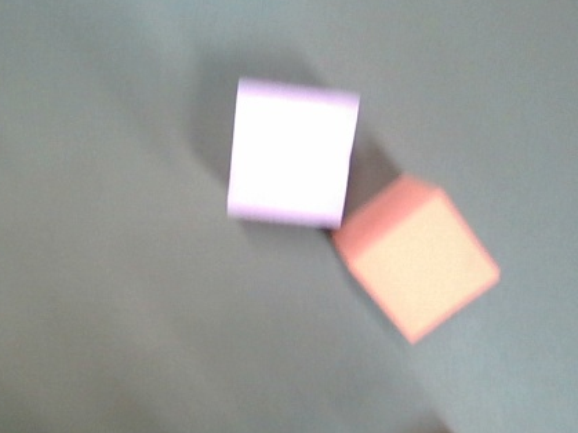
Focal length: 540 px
| the orange block at (407, 244) distance to camera | 28 cm |
| the orange block at (407, 244)_width | 6 cm |
